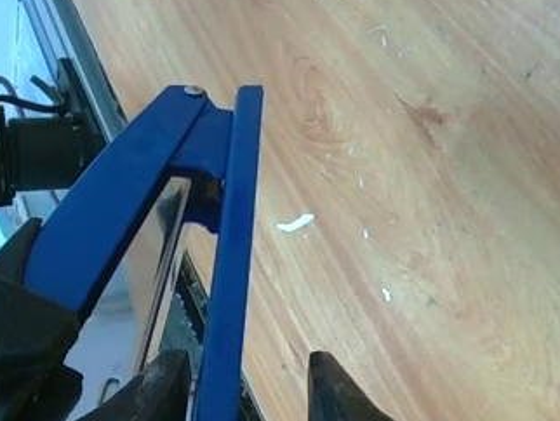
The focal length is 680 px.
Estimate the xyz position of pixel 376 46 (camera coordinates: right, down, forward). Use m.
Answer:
(0.037, -0.062, 0.265)

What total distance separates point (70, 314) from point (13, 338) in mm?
11

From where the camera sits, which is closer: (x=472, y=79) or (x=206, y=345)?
(x=206, y=345)

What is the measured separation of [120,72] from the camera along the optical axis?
529 millimetres

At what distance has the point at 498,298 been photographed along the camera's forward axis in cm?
22.0

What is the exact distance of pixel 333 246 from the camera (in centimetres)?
30.0

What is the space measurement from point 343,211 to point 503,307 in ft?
0.300

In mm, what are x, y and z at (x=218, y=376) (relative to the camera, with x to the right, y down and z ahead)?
(-12, 32, 127)

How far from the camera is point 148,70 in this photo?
47.7 centimetres

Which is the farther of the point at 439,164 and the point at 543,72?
the point at 439,164

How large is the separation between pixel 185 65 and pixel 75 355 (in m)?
0.315

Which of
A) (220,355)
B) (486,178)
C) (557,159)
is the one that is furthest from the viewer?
(486,178)

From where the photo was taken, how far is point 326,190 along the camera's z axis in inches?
11.85

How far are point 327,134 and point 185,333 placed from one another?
220mm

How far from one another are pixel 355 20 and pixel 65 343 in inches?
7.69

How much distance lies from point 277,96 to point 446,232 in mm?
126

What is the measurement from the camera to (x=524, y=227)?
0.210 metres

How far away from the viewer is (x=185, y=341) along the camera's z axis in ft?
1.517

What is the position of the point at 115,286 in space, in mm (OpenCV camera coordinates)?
(-36, 17, 148)

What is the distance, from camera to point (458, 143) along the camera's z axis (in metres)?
0.232

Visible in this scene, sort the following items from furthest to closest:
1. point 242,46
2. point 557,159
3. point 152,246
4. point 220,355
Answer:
point 242,46
point 557,159
point 152,246
point 220,355

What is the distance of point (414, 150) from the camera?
0.820 ft

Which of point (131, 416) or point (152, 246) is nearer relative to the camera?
point (131, 416)
